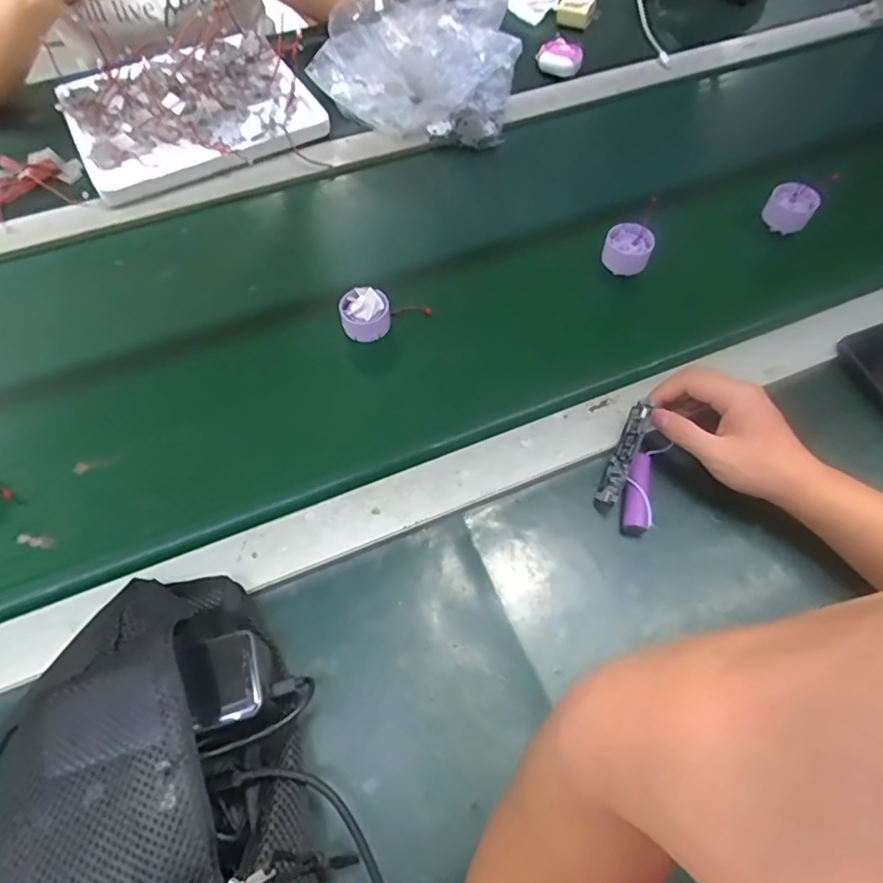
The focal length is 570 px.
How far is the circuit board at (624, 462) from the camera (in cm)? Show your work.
Opposite edges: (649, 403), (601, 512)
Actual size ~ 9.7 cm
Size in the image = sqrt((649 - 601)**2 + (512 - 403)**2) = 119 px
Depth = focal length * actual size / size in the image = 570 * 9.7 / 119 = 46.5 cm
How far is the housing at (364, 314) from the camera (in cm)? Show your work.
Opposite edges: (364, 286), (364, 343)
Actual size ~ 5.6 cm
Size in the image = 343 - 286 = 57 px
Depth = focal length * actual size / size in the image = 570 * 5.6 / 57 = 56.0 cm
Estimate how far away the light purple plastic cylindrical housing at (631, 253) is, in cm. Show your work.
Opposite edges: (602, 248), (654, 248)
Actual size ~ 5.4 cm
Size in the image = 654 - 602 = 52 px
Depth = focal length * actual size / size in the image = 570 * 5.4 / 52 = 59.2 cm
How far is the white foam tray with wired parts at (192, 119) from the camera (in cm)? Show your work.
Opposite edges: (80, 159), (305, 86)
Actual size ~ 28.6 cm
Size in the image = sqrt((305 - 80)**2 + (159 - 86)**2) = 237 px
Depth = focal length * actual size / size in the image = 570 * 28.6 / 237 = 68.8 cm
